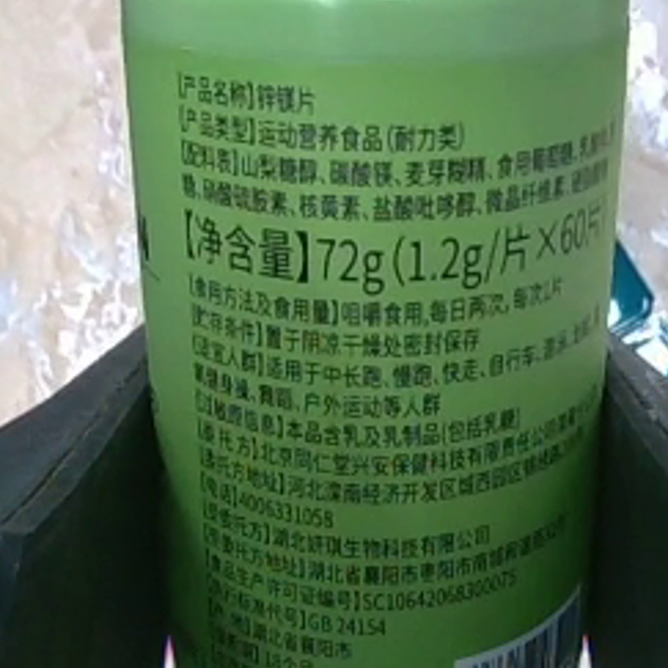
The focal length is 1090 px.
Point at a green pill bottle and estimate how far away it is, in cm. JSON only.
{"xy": [377, 4], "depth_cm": 8.5}
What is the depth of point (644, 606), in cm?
10.4
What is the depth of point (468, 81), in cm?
8.8
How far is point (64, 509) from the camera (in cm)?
8.5
